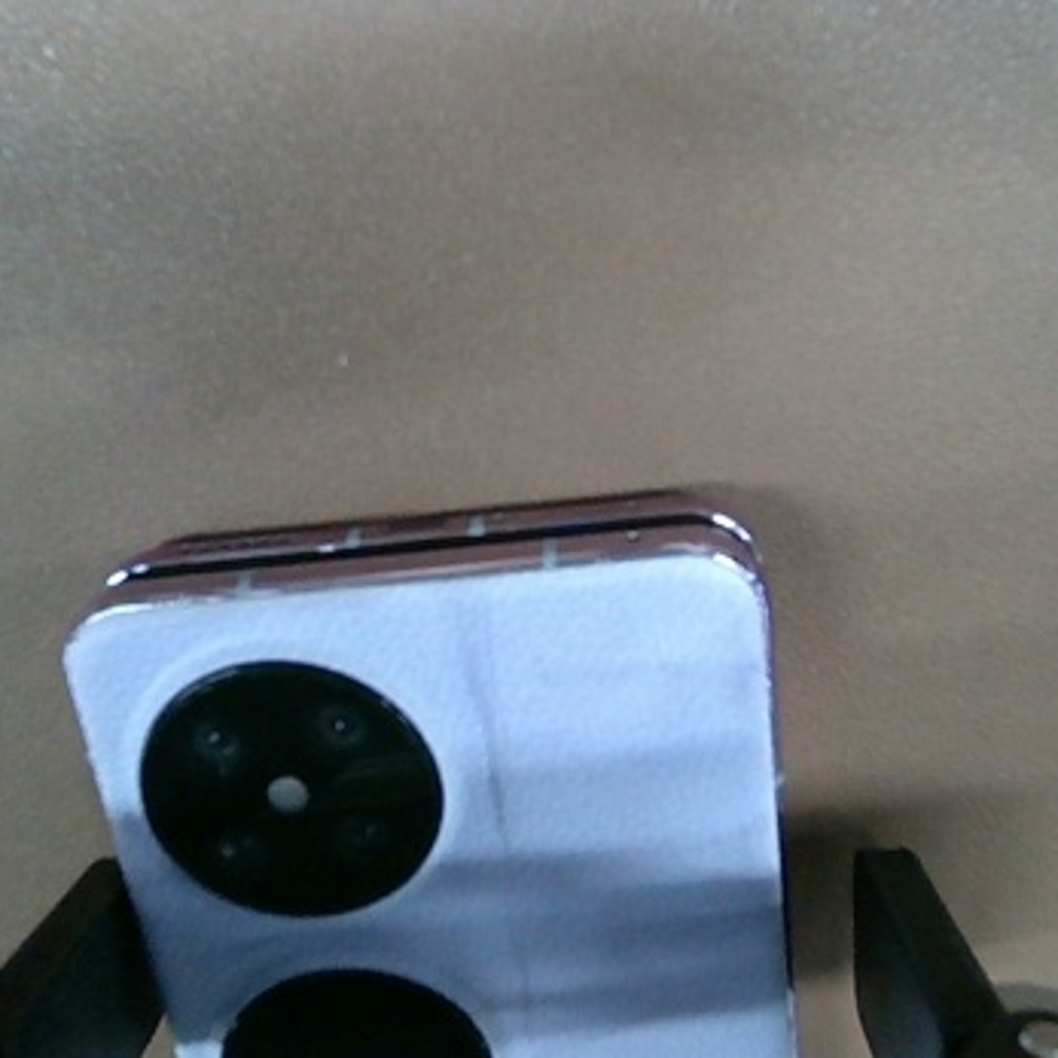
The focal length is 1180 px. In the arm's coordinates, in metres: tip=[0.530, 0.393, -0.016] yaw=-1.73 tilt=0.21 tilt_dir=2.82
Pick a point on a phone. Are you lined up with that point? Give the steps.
Phone: pixel (461, 879)
Spot straight below the gripper: (508, 873)
Gap right in the picture ≈ -0.002 m
Gap up in the picture ≈ 0.024 m
Picture right, in the arm's axes = (cos(yaw), sin(yaw)) = (cos(-1.73), sin(-1.73)) = (-0.159, -0.987)
Picture up, in the arm's axes = (-sin(yaw), cos(yaw)) = (0.987, -0.159)
Move = gap right × picture right + gap up × picture up = -0.002 × (-0.159, -0.987) + 0.024 × (0.987, -0.159) = (0.024, -0.002) m
New position = tip + move = (0.530, 0.393) + (0.024, -0.002) = (0.554, 0.391) m
Distance to move = √(0.024² + (-0.002)²) = 0.024 m
Lined up (within 0.02 m)? 0.024 ≥ 0.02, so no
